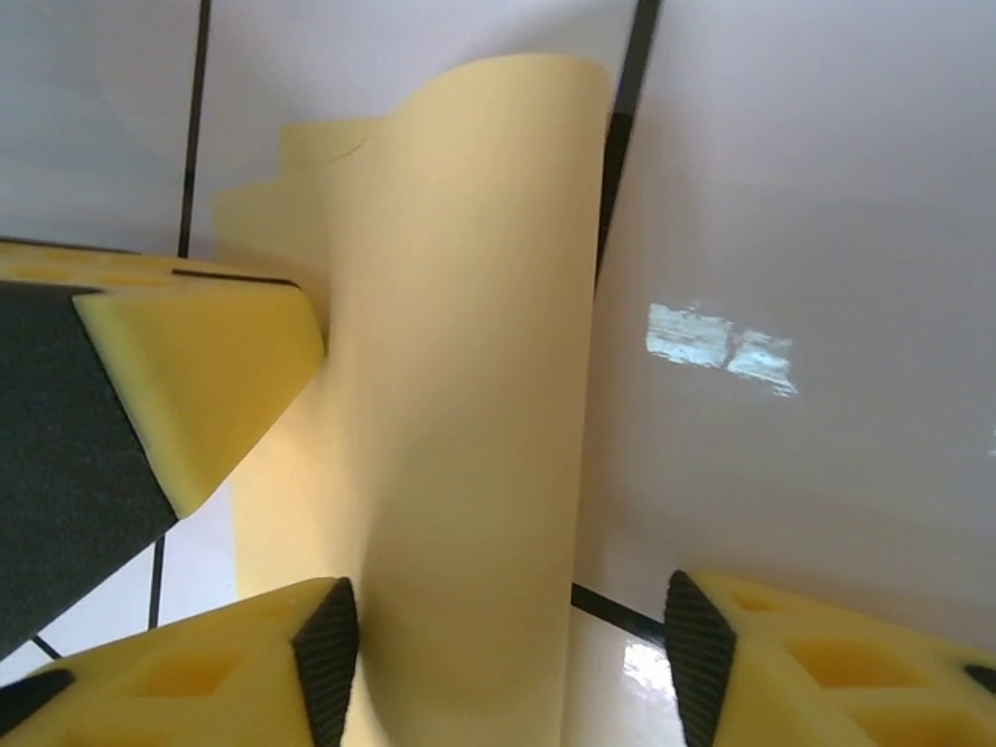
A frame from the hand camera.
[request] Should the TCP slide left or right to align with the pale yellow paper located at (416, 475)? Tell me briefly.
[reply] From what I can see, left.
[request] How far does the hand have to reach forward to get level with the pale yellow paper located at (416, 475)? Tell me briefly.
[reply] 1.2 centimeters more.
[request] As viewed from the wrist camera, by how much is the pale yellow paper located at (416, 475) above or below the gripper's line? Tell me briefly.
[reply] You need 1.6 centimeters up.
